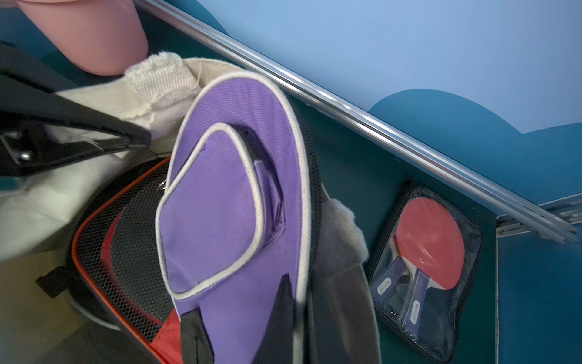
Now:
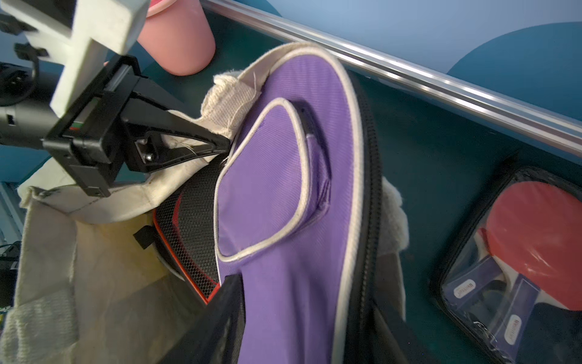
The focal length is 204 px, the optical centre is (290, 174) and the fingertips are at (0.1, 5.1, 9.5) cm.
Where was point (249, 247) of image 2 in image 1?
[207, 280]
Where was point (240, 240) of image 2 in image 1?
[195, 273]
